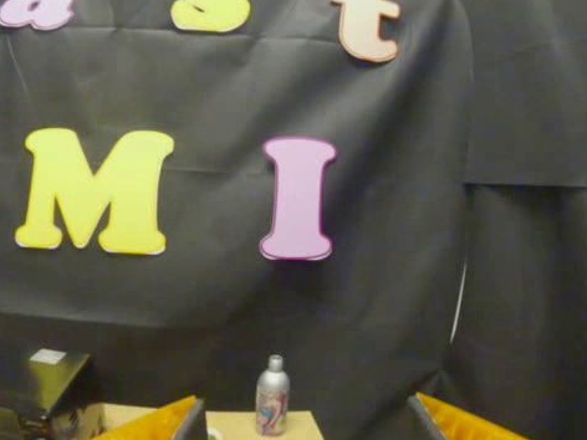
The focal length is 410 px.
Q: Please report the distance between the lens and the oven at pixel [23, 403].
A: approx. 39 centimetres
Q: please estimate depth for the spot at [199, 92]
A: approx. 85 centimetres
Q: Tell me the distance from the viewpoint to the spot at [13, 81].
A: approx. 74 centimetres
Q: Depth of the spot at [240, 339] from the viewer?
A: approx. 82 centimetres
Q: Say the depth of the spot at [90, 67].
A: approx. 81 centimetres
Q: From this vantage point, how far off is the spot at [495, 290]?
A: approx. 74 centimetres
